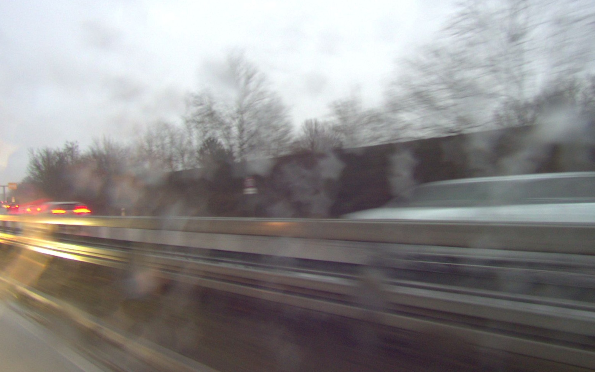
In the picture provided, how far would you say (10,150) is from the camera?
17440 mm

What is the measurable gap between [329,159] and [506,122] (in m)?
12.6

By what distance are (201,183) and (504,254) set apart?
37.9m

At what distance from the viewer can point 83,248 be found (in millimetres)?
7230

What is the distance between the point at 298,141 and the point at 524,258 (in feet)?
97.7

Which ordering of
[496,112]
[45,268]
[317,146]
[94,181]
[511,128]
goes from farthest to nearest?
[94,181]
[317,146]
[496,112]
[511,128]
[45,268]

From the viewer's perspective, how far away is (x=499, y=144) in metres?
22.0

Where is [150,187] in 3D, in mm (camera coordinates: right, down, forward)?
(-16206, 132, 42629)

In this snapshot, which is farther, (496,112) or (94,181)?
(94,181)

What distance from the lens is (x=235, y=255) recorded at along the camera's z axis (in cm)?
1022

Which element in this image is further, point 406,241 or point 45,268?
point 45,268

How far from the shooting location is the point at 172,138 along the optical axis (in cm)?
4109

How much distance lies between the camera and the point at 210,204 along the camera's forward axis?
33625mm

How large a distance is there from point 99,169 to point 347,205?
142 ft

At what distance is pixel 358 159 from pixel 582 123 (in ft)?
42.4

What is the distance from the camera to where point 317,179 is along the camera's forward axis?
25.7 m

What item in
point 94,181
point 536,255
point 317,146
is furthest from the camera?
point 94,181

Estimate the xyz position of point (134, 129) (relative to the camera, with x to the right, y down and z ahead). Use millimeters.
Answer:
(-19550, -6615, 46791)

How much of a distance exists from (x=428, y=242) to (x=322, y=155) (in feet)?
76.4

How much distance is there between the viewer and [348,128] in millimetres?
26477

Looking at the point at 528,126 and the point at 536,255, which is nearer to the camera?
the point at 536,255

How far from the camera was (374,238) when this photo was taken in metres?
3.35

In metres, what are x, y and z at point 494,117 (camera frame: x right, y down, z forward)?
(11.64, -3.92, 22.53)
